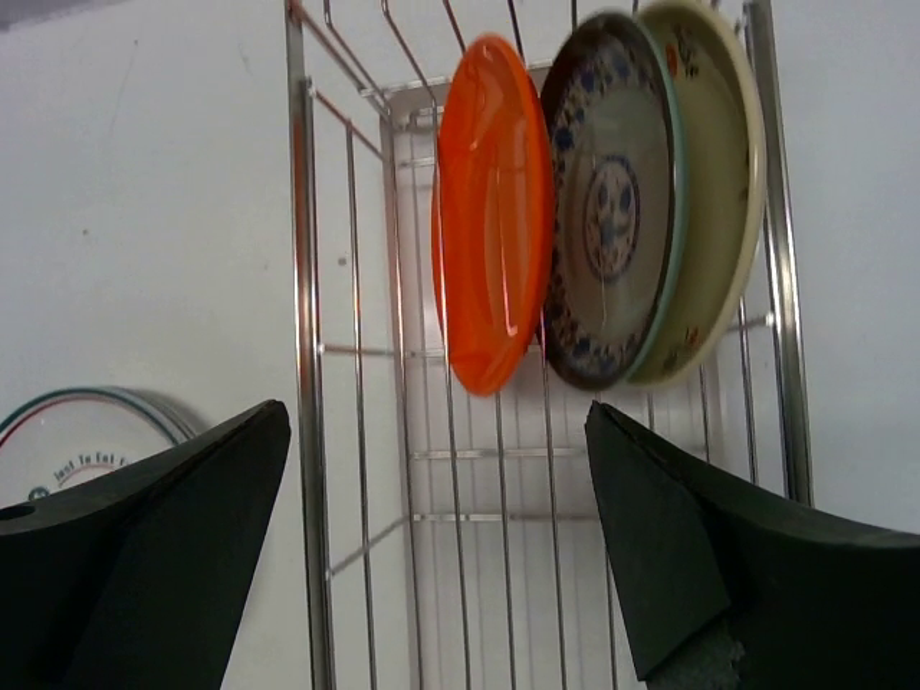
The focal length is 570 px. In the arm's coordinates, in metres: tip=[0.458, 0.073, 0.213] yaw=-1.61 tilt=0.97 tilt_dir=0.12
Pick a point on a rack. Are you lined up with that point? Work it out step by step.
Rack: at (457, 574)
Going straight down, the gripper lands at: (522, 403)
Gap right in the image ≈ -0.041 m
Gap up in the image ≈ -0.105 m
Image right, in the arm's axes = (cos(yaw), sin(yaw)) = (cos(-1.61), sin(-1.61)) = (-0.039, -0.999)
Image up, in the arm's axes = (-sin(yaw), cos(yaw)) = (0.999, -0.039)
Move = gap right × image right + gap up × image up = -0.041 × (-0.039, -0.999) + (-0.105) × (0.999, -0.039) = (-0.103, 0.045) m
Goal = tip + move = (0.458, 0.073) + (-0.103, 0.045) = (0.355, 0.118) m
Length of the move = √((-0.103)² + 0.045²) = 0.112 m
Lined up (within 0.02 m)? 0.112 ≥ 0.02, so no
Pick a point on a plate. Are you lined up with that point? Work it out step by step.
Plate: at (608, 99)
Going straight down, the gripper lands at: (522, 403)
Gap right in the image ≈ 0.049 m
Gap up in the image ≈ 0.129 m
Image right, in the arm's axes = (cos(yaw), sin(yaw)) = (cos(-1.61), sin(-1.61)) = (-0.039, -0.999)
Image up, in the arm's axes = (-sin(yaw), cos(yaw)) = (0.999, -0.039)
Move = gap right × image right + gap up × image up = 0.049 × (-0.039, -0.999) + 0.129 × (0.999, -0.039) = (0.127, -0.054) m
Goal = tip + move = (0.458, 0.073) + (0.127, -0.054) = (0.585, 0.019) m
Length of the move = √(0.127² + (-0.054)²) = 0.138 m
Lined up (within 0.02 m)? 0.138 ≥ 0.02, so no
